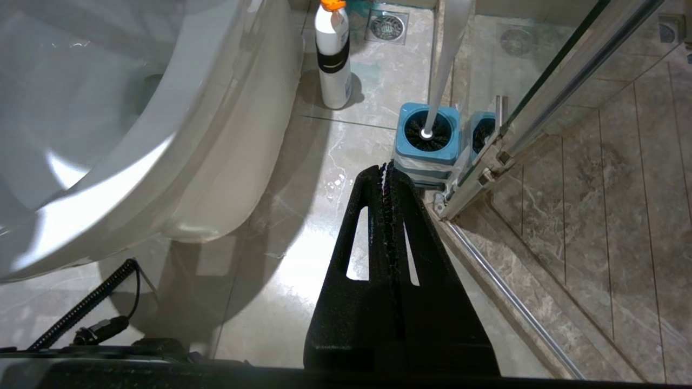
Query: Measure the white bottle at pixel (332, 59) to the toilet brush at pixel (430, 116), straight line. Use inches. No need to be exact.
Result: Approximately 8 inches.
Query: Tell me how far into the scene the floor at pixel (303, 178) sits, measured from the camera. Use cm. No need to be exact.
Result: I'd estimate 72 centimetres.
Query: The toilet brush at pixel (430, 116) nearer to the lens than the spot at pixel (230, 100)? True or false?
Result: false
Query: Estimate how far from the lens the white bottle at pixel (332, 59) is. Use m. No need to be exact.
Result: Approximately 0.63 metres.
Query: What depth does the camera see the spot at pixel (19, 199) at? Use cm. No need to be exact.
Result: Depth: 41 centimetres.
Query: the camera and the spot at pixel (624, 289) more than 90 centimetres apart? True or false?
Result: false
